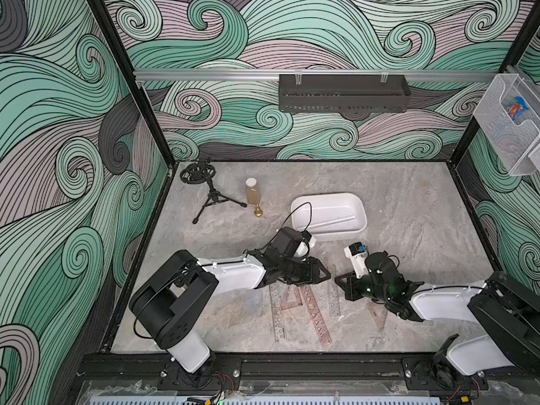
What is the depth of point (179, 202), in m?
1.101
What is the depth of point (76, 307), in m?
0.751
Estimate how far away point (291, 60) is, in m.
0.964
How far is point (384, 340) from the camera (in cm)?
80.5
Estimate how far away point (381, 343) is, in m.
0.799
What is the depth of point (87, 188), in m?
0.790
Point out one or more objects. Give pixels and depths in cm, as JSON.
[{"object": "amber bottle white cap", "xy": [253, 188], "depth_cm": 103.6}, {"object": "blue packet in bin", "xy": [519, 105], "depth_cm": 84.8}, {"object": "black base rail", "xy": [225, 368], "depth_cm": 75.1}, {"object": "small black tripod", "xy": [197, 172], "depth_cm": 87.4}]
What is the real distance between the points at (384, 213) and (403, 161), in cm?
30.9
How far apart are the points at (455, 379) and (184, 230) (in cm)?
86.8
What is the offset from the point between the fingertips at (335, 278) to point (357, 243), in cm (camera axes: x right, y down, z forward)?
5.2, -11.8, -6.7
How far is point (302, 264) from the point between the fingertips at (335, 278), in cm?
15.7
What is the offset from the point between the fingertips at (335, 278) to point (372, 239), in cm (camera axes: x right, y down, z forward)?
13.5, -9.8, 11.0
